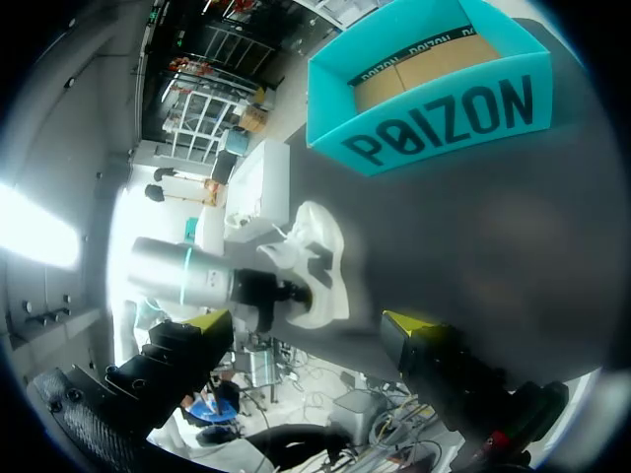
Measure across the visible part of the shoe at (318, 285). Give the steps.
Actual span ≈ 21.9 cm
Endpoints: (293, 226), (332, 319)
Span in the image = sqrt((332 - 293)^2 + (319 - 226)^2) = 101 px
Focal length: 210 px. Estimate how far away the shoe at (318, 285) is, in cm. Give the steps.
Distance = focal length * actual span / span in the image = 210 * 21.9 / 101 = 45.5 cm
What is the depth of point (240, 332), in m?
2.447
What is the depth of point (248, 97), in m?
2.718
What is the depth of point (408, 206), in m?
0.333
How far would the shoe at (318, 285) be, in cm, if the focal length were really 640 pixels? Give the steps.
Distance = focal length * actual span / span in the image = 640 * 21.9 / 101 = 138.8 cm
